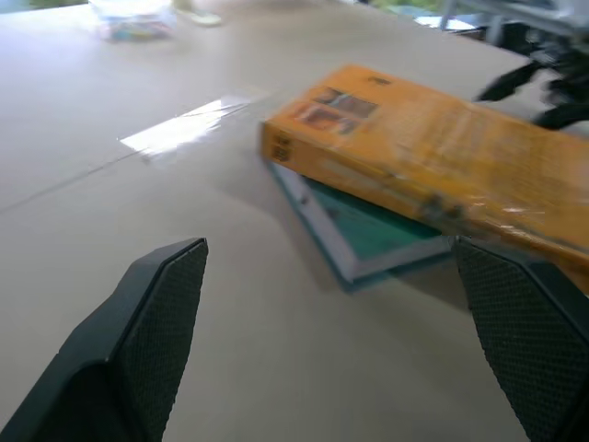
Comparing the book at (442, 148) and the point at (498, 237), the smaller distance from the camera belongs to the point at (498, 237).
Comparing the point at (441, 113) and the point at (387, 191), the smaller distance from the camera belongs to the point at (387, 191).
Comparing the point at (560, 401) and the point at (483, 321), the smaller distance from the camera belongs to the point at (560, 401).
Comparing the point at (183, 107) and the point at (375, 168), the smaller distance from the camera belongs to the point at (375, 168).
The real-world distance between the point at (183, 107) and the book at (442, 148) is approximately 24.3 centimetres.
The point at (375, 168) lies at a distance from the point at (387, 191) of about 1.7 centimetres.
